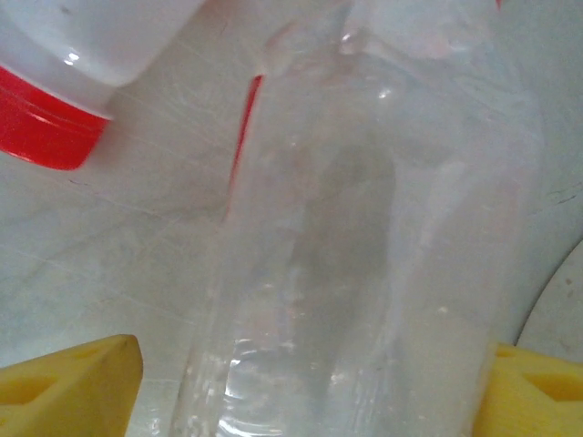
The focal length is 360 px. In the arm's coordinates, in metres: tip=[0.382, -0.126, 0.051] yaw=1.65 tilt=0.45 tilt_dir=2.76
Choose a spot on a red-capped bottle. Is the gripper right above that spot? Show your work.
Red-capped bottle: pixel (46, 127)
Spot straight below the gripper: (269, 316)
Offset right in the picture ≈ -0.061 m
Offset up in the picture ≈ 0.060 m
Picture right, in the arm's axes = (cos(yaw), sin(yaw)) = (cos(1.65), sin(1.65)) = (-0.079, 0.997)
Picture up, in the arm's axes = (-sin(yaw), cos(yaw)) = (-0.997, -0.079)
Move = offset right × picture right + offset up × picture up = -0.061 × (-0.079, 0.997) + 0.060 × (-0.997, -0.079) = (-0.055, -0.066) m
New position = tip + move = (0.382, -0.126) + (-0.055, -0.066) = (0.327, -0.192) m
Length of the move = √((-0.055)² + (-0.066)²) = 0.086 m
Lined up (within 0.02 m)? 0.086 ≥ 0.02, so no
